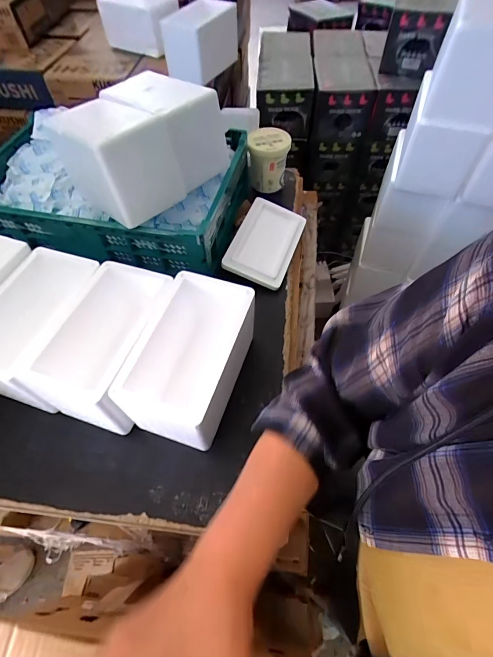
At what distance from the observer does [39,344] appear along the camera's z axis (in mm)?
556

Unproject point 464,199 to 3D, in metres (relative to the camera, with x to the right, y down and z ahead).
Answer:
(0.501, -0.297, 0.786)

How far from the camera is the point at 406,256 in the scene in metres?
1.02

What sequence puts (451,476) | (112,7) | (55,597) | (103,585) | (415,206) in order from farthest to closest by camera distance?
(55,597) > (112,7) > (415,206) > (103,585) > (451,476)

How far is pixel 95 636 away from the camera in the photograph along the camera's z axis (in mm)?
496

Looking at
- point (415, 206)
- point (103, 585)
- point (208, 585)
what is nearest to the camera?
point (208, 585)

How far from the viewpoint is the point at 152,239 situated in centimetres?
68.4

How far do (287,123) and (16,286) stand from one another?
984mm

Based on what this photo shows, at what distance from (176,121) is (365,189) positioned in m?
0.93

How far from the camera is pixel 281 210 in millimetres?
890

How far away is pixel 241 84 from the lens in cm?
161.0

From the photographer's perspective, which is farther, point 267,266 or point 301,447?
point 267,266

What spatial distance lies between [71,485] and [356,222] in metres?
1.35

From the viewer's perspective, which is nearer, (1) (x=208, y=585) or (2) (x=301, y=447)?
(1) (x=208, y=585)

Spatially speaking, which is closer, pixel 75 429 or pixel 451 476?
pixel 451 476

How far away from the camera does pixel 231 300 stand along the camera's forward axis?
602 millimetres

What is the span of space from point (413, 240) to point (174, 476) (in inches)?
34.11

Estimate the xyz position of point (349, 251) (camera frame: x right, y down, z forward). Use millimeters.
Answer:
(471, -351, 1560)

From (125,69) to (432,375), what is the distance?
1261 millimetres

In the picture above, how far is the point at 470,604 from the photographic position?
0.666ft

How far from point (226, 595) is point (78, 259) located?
58.8cm

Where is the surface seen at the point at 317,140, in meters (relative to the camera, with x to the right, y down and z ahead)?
(0.244, -0.647, 1.179)

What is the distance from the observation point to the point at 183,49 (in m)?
0.96
